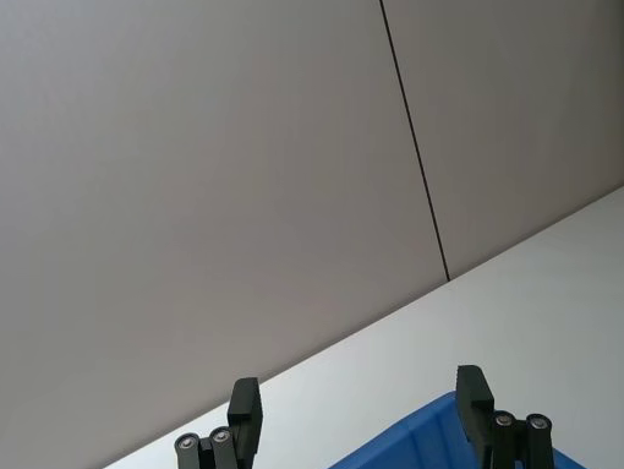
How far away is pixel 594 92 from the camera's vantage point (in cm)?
68.6

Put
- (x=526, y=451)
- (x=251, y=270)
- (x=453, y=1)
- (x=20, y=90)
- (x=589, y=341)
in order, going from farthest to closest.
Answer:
(x=453, y=1)
(x=251, y=270)
(x=589, y=341)
(x=20, y=90)
(x=526, y=451)

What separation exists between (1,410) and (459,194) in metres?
0.552

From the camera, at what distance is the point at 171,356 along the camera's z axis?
509 mm

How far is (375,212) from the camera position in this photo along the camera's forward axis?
58.4 cm

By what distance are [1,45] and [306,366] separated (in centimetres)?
43.0

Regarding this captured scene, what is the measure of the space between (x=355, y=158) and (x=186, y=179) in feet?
0.636

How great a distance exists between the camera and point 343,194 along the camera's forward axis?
56.3 cm

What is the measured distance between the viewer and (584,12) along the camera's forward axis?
0.653 metres

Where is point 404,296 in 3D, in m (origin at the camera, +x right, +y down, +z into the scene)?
(0.120, 0.081, 0.623)

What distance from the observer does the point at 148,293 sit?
490 mm

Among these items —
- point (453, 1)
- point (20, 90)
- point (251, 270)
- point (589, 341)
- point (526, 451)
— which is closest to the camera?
point (526, 451)

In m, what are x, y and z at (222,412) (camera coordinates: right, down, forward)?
(-0.097, 0.191, 0.527)

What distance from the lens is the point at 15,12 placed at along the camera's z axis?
0.413 m

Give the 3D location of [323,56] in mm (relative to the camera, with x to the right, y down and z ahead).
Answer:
(13, -196, 527)

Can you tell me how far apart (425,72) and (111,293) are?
0.430 metres

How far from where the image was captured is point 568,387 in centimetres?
41.1

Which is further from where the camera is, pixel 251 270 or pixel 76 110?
pixel 251 270

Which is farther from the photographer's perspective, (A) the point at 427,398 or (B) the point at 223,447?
(A) the point at 427,398

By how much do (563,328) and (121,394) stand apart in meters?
0.453

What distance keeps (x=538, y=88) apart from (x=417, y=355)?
40.8 centimetres

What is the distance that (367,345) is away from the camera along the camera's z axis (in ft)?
1.848

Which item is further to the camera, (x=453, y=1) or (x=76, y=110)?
(x=453, y=1)
